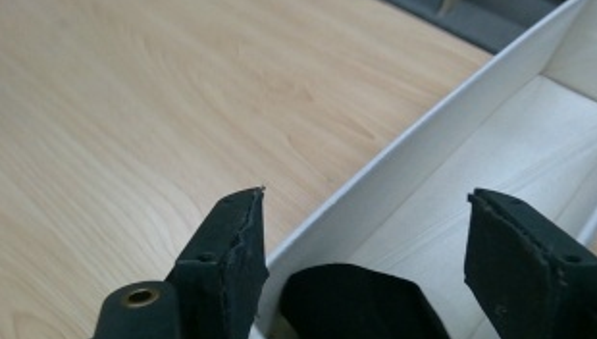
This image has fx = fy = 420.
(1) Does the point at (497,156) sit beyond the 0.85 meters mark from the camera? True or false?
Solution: False.
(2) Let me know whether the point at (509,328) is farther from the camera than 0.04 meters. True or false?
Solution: True.
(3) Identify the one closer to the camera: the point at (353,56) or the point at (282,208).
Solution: point at (282,208)
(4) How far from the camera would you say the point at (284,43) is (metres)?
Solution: 0.448
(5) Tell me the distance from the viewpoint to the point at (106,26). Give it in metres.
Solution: 0.463
